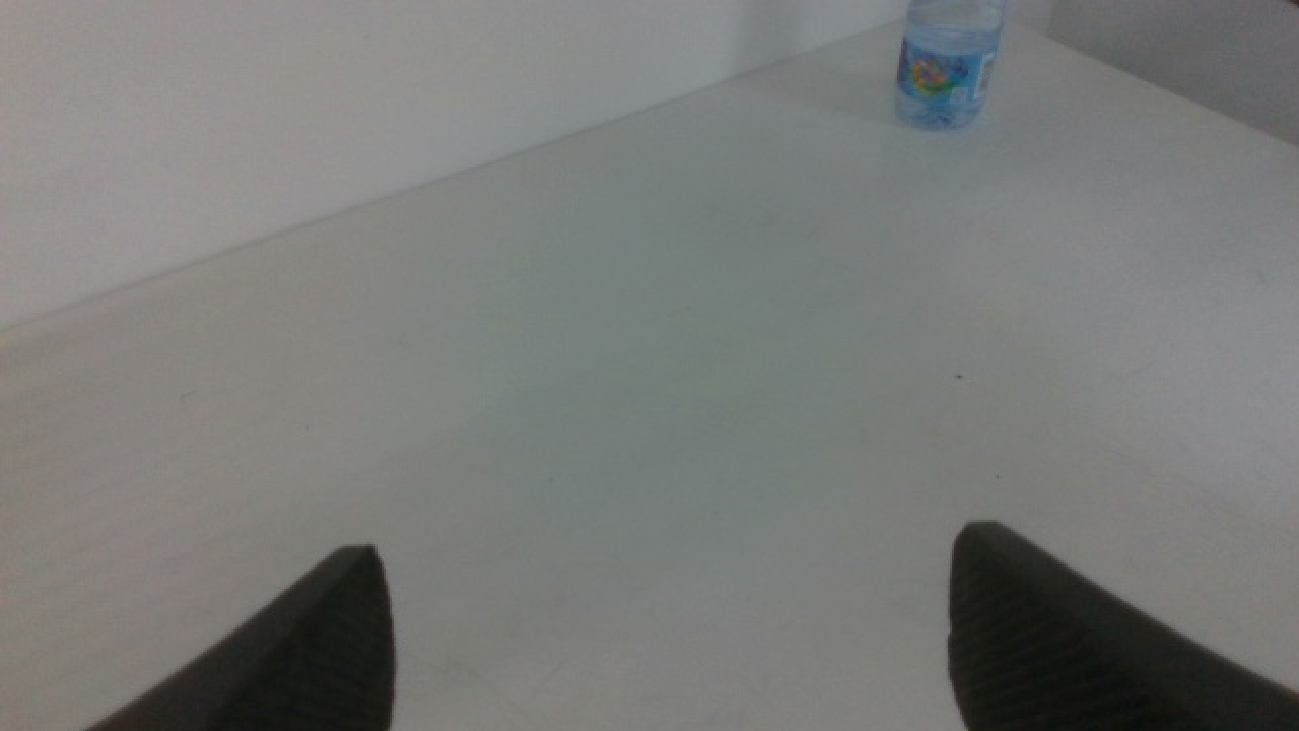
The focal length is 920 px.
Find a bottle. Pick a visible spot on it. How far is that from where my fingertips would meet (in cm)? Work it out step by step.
Where the fingertips would meet: pixel (688, 591), depth ≈ 11.9 cm
Bottle: pixel (930, 84), depth ≈ 64.5 cm
Ahead = object depth − fingertip depth = 64.5 − 11.9 = 52.6 cm
Right of the fingertips ≈ 18.6 cm
Down from the fingertips ≈ -22.9 cm
Distance = √(ahead² + right² + down²) = √(52.6² + 18.6² + (-22.9)²) = 60.3 cm
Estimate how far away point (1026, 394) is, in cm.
47.7
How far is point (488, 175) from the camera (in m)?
0.651
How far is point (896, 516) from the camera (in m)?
0.424
